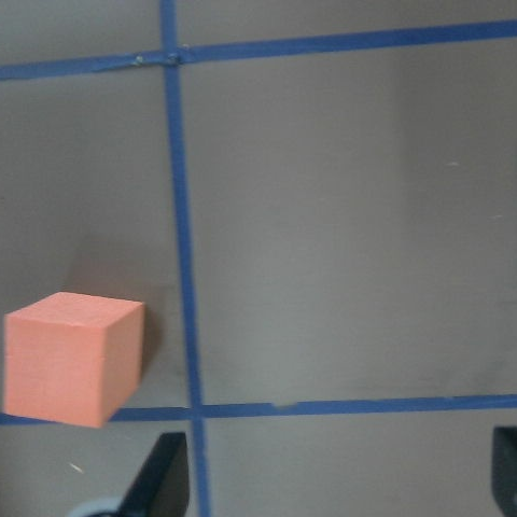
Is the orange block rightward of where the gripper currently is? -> No.
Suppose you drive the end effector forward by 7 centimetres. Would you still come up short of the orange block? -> Yes.
